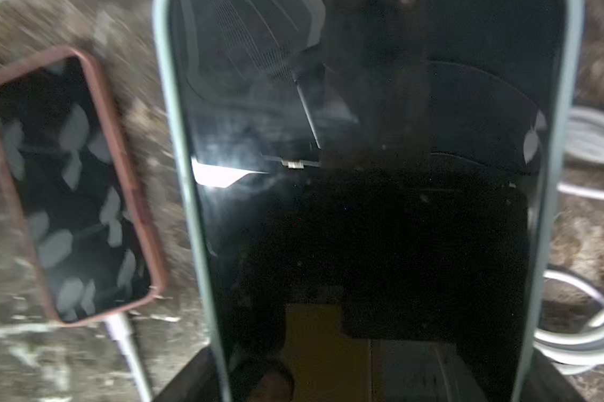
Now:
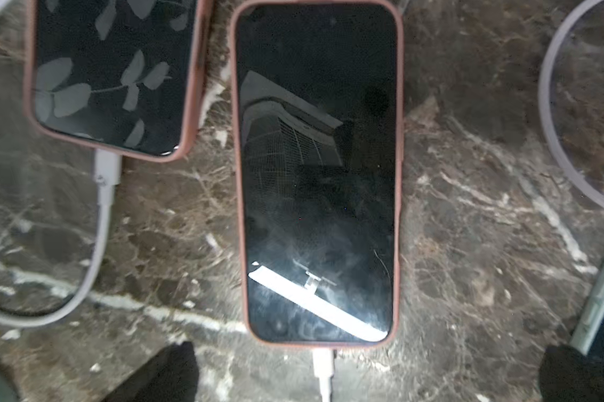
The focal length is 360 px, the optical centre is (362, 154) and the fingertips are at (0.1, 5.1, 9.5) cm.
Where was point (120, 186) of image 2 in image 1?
out of view
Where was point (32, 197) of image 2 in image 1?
out of view
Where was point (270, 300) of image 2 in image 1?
[72, 291]
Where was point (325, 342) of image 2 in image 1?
[114, 309]
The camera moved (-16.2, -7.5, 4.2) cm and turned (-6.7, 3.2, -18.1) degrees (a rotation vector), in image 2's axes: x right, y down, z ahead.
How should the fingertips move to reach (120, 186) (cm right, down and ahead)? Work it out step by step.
Same point in image 1: out of view, so can't triangulate
Depth ≈ 17.6 cm
Right of the camera = (x − centre x) × depth / focal length = (120 − 362) × 17.6 / 360 = -11.8 cm
Down from the camera = (y − centre y) × depth / focal length = (186 − 154) × 17.6 / 360 = 1.6 cm
Offset = (right, down, depth) − fingertips = (-11.8, 1.6, 17.6) − (0.1, 5.1, 9.5) = (-11.9, -3.5, 8.1) cm
If I closed now, would that point be between the fingertips? no
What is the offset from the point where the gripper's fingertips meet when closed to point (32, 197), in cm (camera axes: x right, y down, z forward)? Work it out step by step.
Same point in image 1: out of view, so can't triangulate
Depth ≈ 17.7 cm
Right of the camera = (x − centre x) × depth / focal length = (32 − 362) × 17.7 / 360 = -16.2 cm
Down from the camera = (y − centre y) × depth / focal length = (197 − 154) × 17.7 / 360 = 2.1 cm
Offset = (right, down, depth) − fingertips = (-16.2, 2.1, 17.7) − (0.1, 5.1, 9.5) = (-16.3, -3.0, 8.2) cm
If I closed now, would that point be between the fingertips? no
